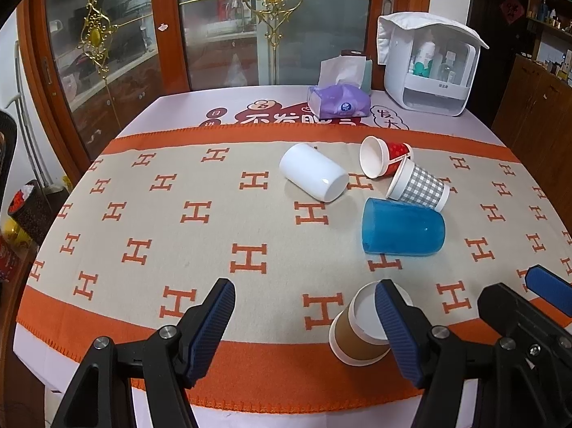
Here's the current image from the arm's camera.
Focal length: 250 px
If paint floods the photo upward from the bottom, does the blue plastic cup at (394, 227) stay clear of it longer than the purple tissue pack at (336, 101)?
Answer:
no
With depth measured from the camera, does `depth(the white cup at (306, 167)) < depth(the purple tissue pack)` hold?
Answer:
yes
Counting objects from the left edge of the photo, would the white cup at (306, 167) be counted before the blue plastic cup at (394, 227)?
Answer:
yes
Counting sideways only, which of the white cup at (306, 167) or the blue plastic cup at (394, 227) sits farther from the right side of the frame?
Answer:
the white cup
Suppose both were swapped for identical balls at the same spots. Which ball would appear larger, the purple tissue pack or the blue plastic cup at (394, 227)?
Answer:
the blue plastic cup
